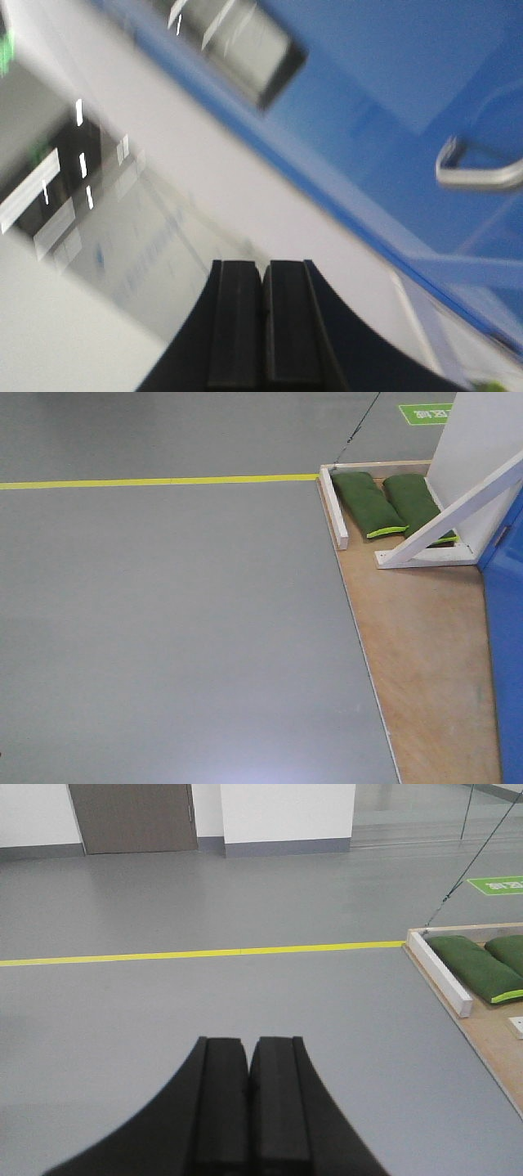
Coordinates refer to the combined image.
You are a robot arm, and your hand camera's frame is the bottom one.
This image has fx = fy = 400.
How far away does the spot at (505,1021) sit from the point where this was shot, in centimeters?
139.5 centimeters
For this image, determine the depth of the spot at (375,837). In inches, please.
127.0 inches
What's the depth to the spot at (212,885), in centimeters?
268.1 centimeters
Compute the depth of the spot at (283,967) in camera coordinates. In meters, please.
1.782 meters
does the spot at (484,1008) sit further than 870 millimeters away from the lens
yes
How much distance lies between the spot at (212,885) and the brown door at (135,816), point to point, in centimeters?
105.6 centimeters
